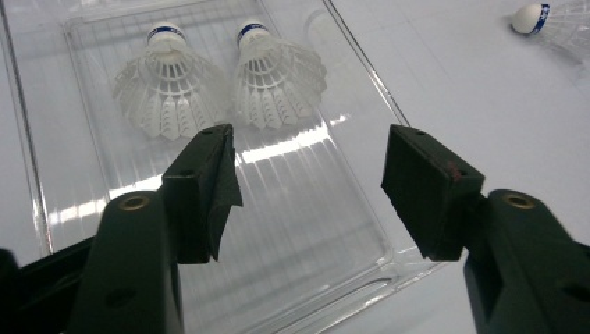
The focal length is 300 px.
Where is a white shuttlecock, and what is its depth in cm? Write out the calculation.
Position in the image: (170, 93)
Edge pixels: (135, 125), (202, 58)
Size in pixels = sqrt((202 - 135)^2 + (125 - 58)^2) = 95 px
Actual size ≈ 6.5 cm
Depth = focal length * actual size / size in pixels = 300 * 6.5 / 95 = 20.5 cm
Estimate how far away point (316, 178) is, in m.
0.210
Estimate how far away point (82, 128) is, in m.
0.198
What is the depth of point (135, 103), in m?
0.206
